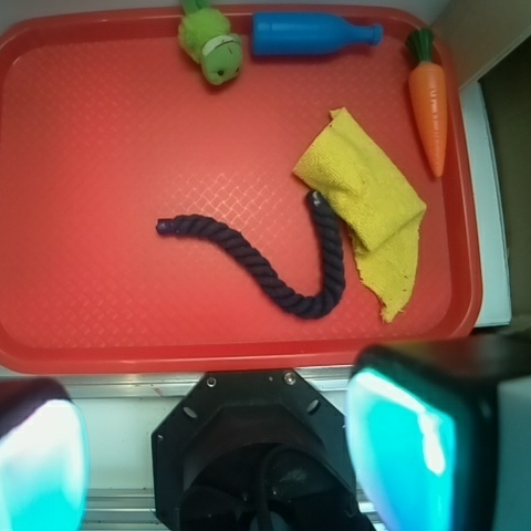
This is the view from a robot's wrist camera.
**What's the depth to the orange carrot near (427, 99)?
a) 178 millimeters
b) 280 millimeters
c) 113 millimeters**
b

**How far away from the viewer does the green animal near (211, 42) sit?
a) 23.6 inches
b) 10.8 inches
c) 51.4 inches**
b

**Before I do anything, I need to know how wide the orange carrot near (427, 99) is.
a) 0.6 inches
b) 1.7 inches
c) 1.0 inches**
c

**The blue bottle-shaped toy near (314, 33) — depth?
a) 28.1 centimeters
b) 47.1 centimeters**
a

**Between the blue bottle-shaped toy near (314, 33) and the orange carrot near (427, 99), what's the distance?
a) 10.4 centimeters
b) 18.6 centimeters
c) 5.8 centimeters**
a

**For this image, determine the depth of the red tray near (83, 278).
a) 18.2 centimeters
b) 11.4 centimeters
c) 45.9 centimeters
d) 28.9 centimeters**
d

